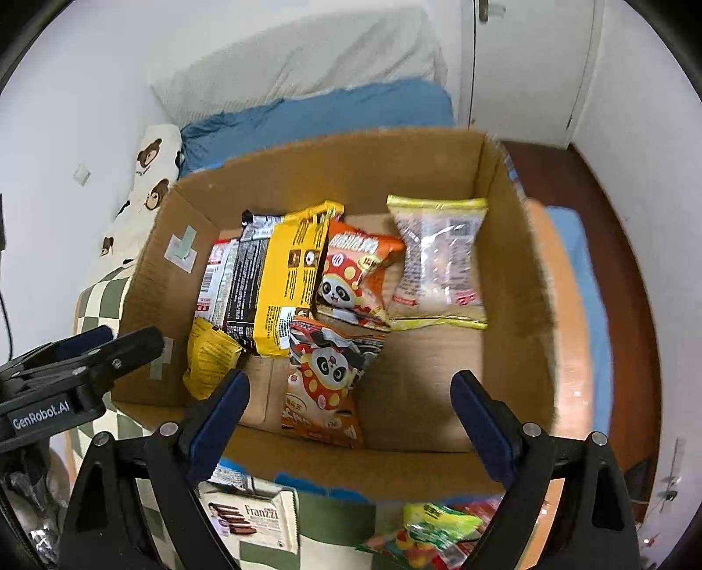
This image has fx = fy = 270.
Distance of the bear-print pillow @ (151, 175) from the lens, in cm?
93.5 centimeters
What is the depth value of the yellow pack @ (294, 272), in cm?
25.4 centimeters
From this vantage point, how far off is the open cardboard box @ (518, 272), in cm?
16.4 centimeters
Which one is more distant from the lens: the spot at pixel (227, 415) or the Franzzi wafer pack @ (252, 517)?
The Franzzi wafer pack @ (252, 517)
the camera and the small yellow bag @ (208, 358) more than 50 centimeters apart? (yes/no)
No
